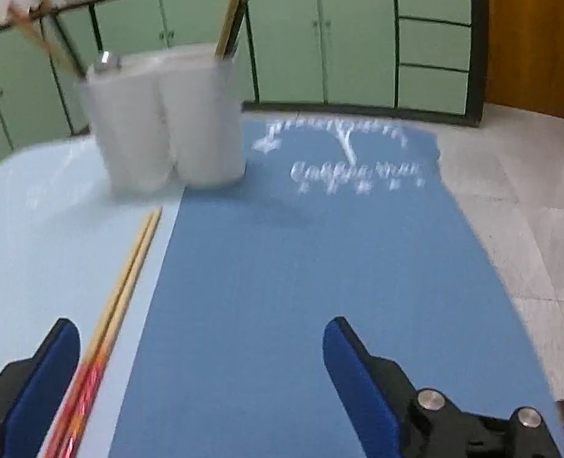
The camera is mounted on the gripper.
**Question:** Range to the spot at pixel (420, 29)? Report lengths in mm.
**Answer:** It's 1543 mm away.

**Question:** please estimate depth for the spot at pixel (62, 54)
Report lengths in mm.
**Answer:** It's 260 mm away.

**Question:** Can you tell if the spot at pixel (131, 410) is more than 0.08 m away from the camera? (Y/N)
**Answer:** Y

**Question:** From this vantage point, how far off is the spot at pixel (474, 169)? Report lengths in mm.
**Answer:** Its depth is about 1434 mm.

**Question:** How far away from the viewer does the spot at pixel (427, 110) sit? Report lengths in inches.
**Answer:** Roughly 70.1 in from the viewpoint.

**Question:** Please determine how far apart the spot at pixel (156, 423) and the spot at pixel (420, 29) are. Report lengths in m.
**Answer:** Just about 1.873 m.

